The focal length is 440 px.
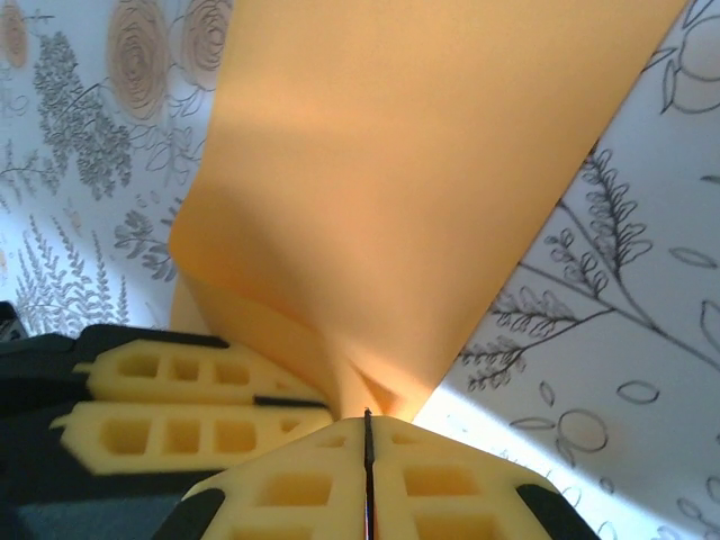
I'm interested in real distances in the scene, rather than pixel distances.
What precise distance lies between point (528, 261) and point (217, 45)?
0.345 feet

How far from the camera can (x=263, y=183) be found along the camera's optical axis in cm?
12.4

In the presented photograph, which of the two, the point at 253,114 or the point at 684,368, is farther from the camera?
the point at 253,114

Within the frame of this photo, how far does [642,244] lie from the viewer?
75 mm

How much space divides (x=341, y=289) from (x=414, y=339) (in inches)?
0.92

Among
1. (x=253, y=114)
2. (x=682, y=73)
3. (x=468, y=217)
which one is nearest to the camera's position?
(x=682, y=73)

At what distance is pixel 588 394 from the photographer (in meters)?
0.085

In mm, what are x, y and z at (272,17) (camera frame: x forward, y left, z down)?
(112, 23, -65)

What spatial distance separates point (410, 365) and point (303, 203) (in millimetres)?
51

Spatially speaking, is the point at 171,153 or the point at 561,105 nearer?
the point at 561,105

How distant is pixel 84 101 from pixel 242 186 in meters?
0.101

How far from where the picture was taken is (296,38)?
0.358 feet

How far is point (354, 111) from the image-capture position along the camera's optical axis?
0.104 meters

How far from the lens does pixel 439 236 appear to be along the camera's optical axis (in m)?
0.098

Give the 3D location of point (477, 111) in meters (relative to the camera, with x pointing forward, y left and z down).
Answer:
(0.087, -0.023, -0.031)

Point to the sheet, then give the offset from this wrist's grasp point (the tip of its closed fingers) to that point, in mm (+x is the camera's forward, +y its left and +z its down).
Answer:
[428, 169], offset (2, -13, -57)

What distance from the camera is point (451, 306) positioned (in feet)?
0.325

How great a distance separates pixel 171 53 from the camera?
139 millimetres
